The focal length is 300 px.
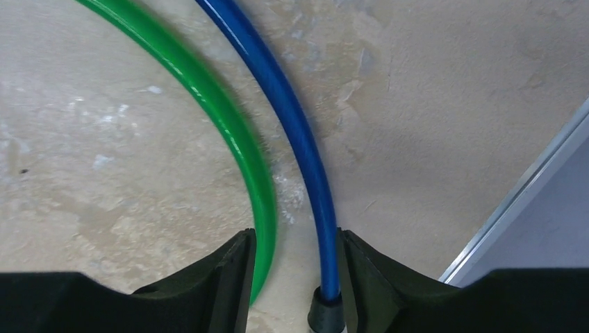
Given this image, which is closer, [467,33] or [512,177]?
[467,33]

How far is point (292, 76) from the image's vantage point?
0.142 m

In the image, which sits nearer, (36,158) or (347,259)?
(347,259)

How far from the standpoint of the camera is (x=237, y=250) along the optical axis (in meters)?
0.111

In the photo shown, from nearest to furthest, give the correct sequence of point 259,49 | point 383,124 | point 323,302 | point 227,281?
point 227,281, point 259,49, point 383,124, point 323,302

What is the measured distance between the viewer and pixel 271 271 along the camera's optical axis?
0.197 metres

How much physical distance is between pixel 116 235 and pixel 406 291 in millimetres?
178

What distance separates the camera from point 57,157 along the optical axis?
157 mm

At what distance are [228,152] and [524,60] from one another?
0.497 feet

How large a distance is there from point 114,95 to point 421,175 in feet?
0.538

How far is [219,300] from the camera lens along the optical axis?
85mm

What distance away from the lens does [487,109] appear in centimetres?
15.2

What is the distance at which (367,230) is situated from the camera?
0.184m

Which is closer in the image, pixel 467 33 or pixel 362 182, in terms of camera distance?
pixel 467 33

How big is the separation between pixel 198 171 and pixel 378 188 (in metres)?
0.100

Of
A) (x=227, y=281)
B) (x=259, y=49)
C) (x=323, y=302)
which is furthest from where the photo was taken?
(x=323, y=302)

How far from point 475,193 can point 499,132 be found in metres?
0.038

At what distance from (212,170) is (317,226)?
0.066m

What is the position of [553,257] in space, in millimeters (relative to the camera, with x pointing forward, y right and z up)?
(197, 168, -58)

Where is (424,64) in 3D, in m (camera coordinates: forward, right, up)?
(0.141, 0.059, 0.050)

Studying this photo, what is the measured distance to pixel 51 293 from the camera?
0.118ft

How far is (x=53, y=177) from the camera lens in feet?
0.534

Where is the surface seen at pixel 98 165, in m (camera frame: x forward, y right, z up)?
(0.160, -0.107, 0.002)
